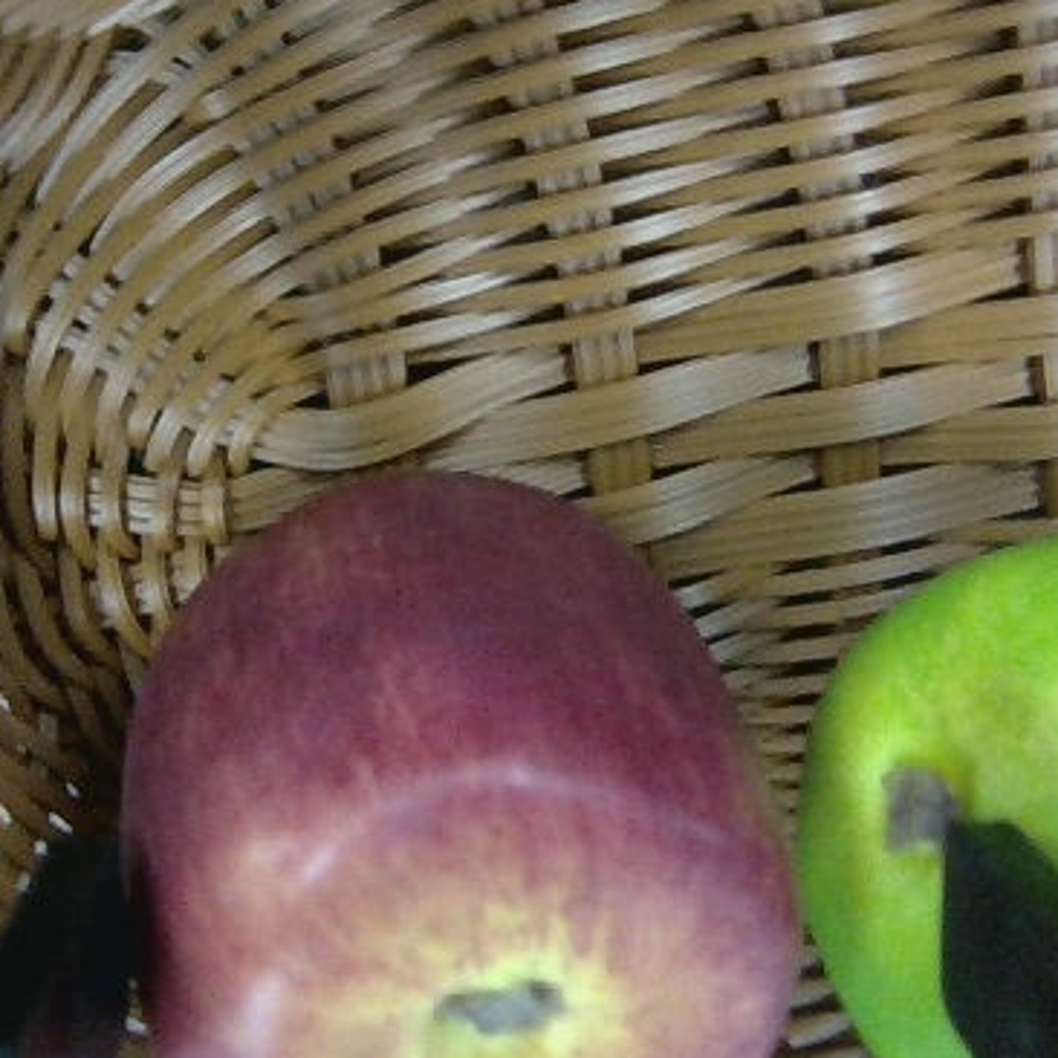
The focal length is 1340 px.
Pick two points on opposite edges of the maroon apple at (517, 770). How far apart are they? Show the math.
Actual size ≈ 6.9 cm
Endpoints: (125, 770), (758, 770)
Apparent size = 758 - 125 = 633 px
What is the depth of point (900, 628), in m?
0.164
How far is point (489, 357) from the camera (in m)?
0.181
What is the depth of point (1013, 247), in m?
0.185
